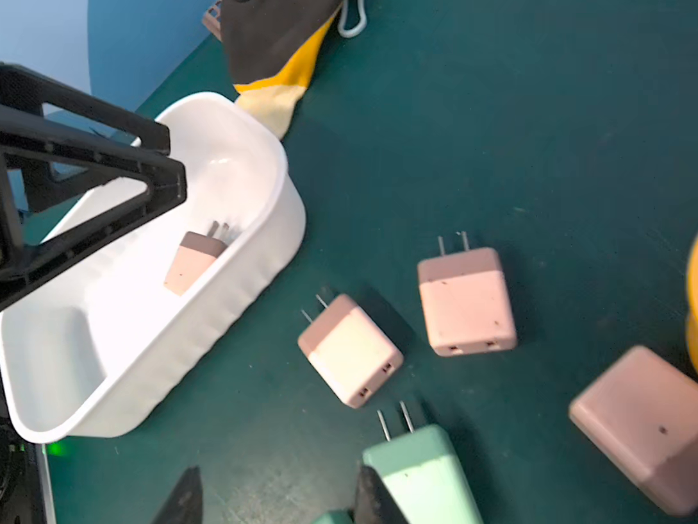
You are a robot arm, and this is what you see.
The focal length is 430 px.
### What's the camera depth reading for pixel column 125, row 228?
A) 0.065m
B) 0.031m
C) 0.138m
C

### i need the depth for pixel column 565, row 496
A) 0.215m
B) 0.100m
C) 0.463m
A

### Is the separation between pixel column 147, row 348 and the camera under 0.2m?
A) No
B) Yes
A

### Can you tell how far pixel column 311, row 350 is from the camera?
A) 0.252m
B) 0.140m
A

